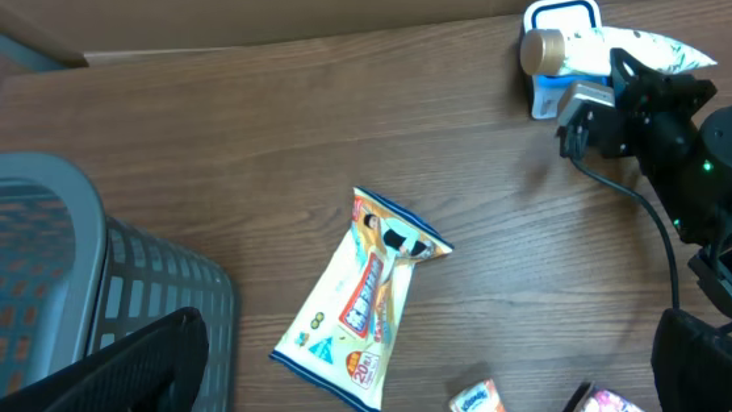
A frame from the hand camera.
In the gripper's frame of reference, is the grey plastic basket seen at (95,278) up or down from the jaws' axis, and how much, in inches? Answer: You'd move 3.5 inches down.
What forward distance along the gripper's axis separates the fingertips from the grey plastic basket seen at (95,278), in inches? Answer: 5.0 inches more.
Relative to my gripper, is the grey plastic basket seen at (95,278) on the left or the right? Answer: Going by the photo, left.
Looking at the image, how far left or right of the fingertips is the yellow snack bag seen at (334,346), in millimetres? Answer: Close to 95 millimetres to the left.
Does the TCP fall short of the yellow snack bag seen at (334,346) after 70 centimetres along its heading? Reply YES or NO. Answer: NO
